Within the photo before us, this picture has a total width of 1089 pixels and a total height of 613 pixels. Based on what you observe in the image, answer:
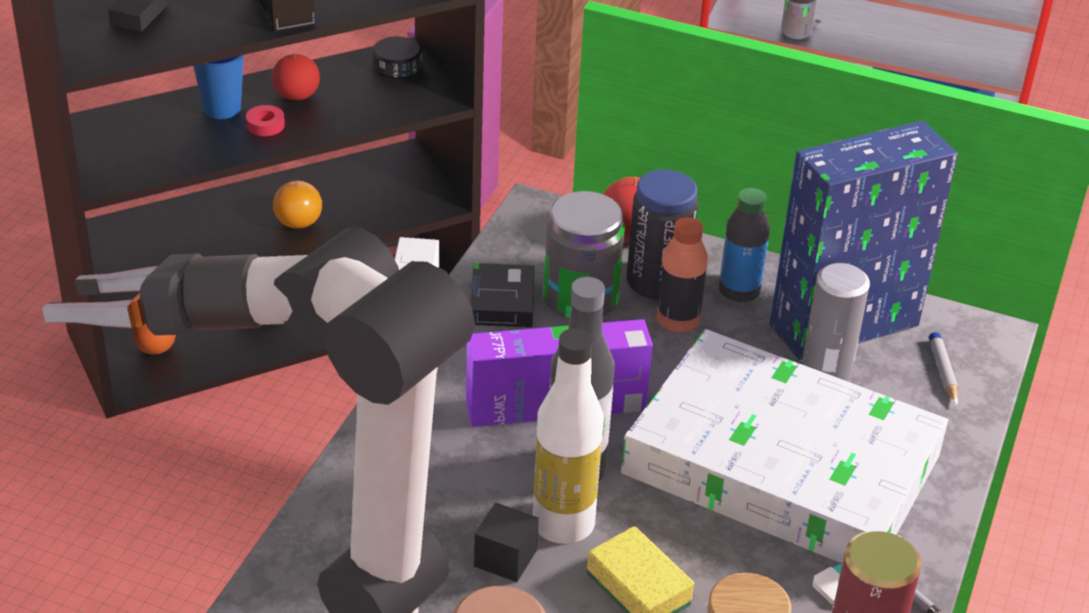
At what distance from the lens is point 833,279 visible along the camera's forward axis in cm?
183.4

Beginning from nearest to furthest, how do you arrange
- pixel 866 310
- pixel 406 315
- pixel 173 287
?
pixel 406 315, pixel 173 287, pixel 866 310

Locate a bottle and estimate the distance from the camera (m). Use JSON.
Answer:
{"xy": [683, 278], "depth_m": 1.921}

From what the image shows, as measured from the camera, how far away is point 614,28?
7.460ft

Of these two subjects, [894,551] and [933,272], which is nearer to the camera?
[894,551]

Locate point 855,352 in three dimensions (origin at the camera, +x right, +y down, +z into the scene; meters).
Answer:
(0.323, 0.048, 1.888)

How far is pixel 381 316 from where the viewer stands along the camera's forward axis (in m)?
1.256

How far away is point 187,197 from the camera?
3164mm

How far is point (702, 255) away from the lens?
6.290 feet

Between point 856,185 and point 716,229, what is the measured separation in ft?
1.961

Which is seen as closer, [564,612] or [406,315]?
[406,315]

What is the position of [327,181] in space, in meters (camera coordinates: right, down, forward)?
(-0.384, -0.221, 3.218)

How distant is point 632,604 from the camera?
5.391 ft

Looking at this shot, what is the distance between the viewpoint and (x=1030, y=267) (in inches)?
88.58

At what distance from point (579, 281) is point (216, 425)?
5.044ft

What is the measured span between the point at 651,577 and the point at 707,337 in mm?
322

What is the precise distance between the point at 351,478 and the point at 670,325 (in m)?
0.404

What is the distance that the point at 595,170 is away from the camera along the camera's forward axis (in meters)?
2.419
